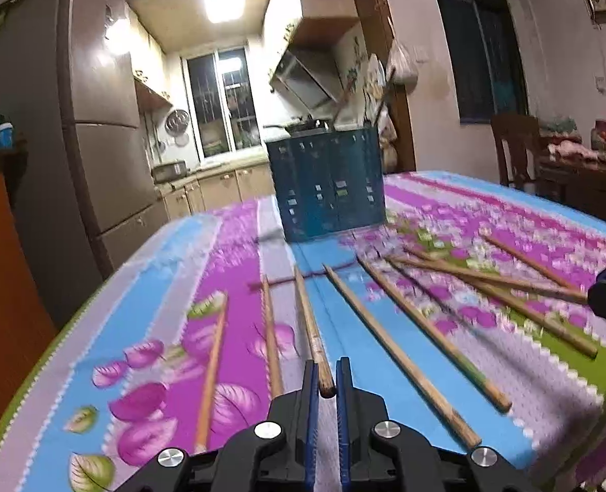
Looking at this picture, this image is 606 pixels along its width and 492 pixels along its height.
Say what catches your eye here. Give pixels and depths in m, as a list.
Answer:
- table (162, 253): 0.524 m
- stick (307, 315): 0.241 m
- blue holder (329, 186): 0.406 m

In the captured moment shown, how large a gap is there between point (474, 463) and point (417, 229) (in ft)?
1.210

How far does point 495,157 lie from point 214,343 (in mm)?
2119

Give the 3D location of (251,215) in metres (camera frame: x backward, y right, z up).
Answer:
(-0.654, -0.107, 0.064)

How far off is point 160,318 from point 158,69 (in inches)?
126.89

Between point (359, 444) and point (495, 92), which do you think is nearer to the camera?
point (359, 444)

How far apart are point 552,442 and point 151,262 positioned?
1.793 ft

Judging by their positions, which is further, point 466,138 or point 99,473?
point 466,138

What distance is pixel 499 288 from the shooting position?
229 mm

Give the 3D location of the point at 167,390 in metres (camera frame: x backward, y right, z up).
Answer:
(-0.190, -0.096, -0.097)

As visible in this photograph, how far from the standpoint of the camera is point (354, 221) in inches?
16.79

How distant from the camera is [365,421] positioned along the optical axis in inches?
3.22

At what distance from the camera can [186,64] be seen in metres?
3.133

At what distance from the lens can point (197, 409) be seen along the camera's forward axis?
169 millimetres

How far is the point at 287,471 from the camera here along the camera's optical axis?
0.206 ft

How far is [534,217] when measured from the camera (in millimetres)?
382

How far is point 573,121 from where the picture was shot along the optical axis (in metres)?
1.443

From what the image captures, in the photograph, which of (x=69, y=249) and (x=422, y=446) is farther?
(x=69, y=249)
